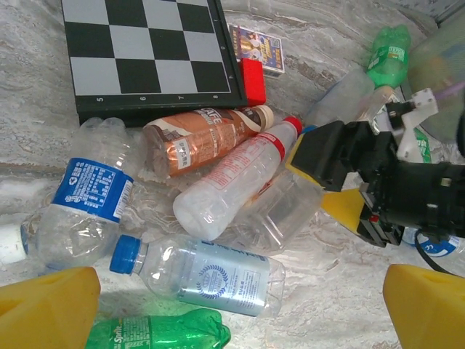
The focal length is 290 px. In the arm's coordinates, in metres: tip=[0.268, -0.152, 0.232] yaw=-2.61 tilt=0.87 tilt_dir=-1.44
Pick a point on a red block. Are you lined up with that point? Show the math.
Red block: at (251, 68)
Going straight down, the gripper lands at: (156, 277)
Error right in the picture ≈ 0.098 m
Error up in the picture ≈ 0.254 m
Picture right, in the arm's axes = (cos(yaw), sin(yaw)) = (cos(-2.61), sin(-2.61)) = (-0.862, -0.507)
Picture up, in the arm's axes = (-sin(yaw), cos(yaw)) = (0.507, -0.862)
Move = error right × picture right + error up × picture up = 0.098 × (-0.862, -0.507) + 0.254 × (0.507, -0.862) = (0.044, -0.269) m
Target = tip + move = (0.268, -0.152) + (0.044, -0.269) = (0.312, -0.421) m
Distance to move = √(0.044² + (-0.269)²) = 0.273 m
Lined up (within 0.02 m)? 0.273 ≥ 0.02, so no
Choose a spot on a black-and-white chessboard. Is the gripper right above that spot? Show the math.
Black-and-white chessboard: at (149, 59)
Going straight down, the gripper lands at: (156, 277)
Error right in the picture ≈ -0.027 m
Error up in the picture ≈ 0.217 m
Picture right, in the arm's axes = (cos(yaw), sin(yaw)) = (cos(-2.61), sin(-2.61)) = (-0.862, -0.507)
Picture up, in the arm's axes = (-sin(yaw), cos(yaw)) = (0.507, -0.862)
Move = error right × picture right + error up × picture up = -0.027 × (-0.862, -0.507) + 0.217 × (0.507, -0.862) = (0.133, -0.173) m
Target = tip + move = (0.268, -0.152) + (0.133, -0.173) = (0.401, -0.325) m
Distance to move = √(0.133² + (-0.173)²) = 0.218 m
Lined up (within 0.02 m)? 0.218 ≥ 0.02, so no
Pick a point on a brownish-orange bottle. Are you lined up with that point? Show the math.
Brownish-orange bottle: at (186, 141)
Going straight down, the gripper lands at: (156, 277)
Error right in the picture ≈ 0.015 m
Error up in the picture ≈ 0.121 m
Picture right, in the arm's axes = (cos(yaw), sin(yaw)) = (cos(-2.61), sin(-2.61)) = (-0.862, -0.507)
Picture up, in the arm's axes = (-sin(yaw), cos(yaw)) = (0.507, -0.862)
Move = error right × picture right + error up × picture up = 0.015 × (-0.862, -0.507) + 0.121 × (0.507, -0.862) = (0.048, -0.112) m
Target = tip + move = (0.268, -0.152) + (0.048, -0.112) = (0.316, -0.264) m
Distance to move = √(0.048² + (-0.112)²) = 0.122 m
Lined up (within 0.02 m)? 0.122 ≥ 0.02, so no
